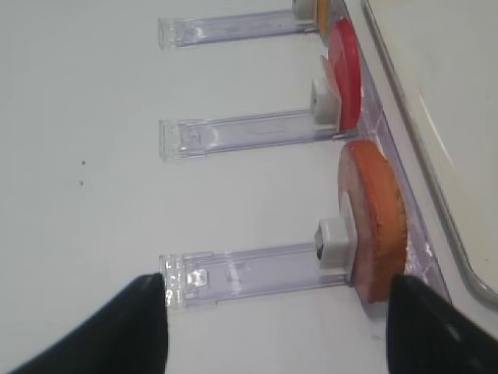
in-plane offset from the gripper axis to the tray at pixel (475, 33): 19 centimeters to the right, then 2 centimeters up.
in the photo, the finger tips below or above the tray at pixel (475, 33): Below.
